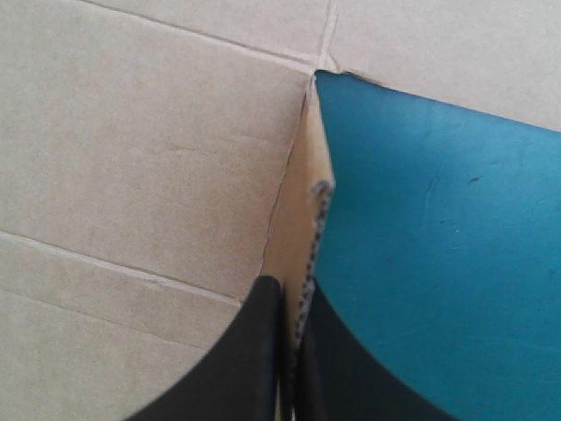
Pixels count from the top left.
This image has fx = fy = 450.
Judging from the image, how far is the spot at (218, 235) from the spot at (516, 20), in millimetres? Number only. 125
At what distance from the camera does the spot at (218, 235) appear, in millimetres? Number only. 177
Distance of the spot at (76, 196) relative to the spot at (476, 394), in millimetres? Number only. 179
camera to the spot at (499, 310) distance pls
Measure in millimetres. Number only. 173
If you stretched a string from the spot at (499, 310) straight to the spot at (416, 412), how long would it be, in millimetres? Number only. 126
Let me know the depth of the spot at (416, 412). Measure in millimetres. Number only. 64
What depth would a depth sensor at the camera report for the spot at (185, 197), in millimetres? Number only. 173
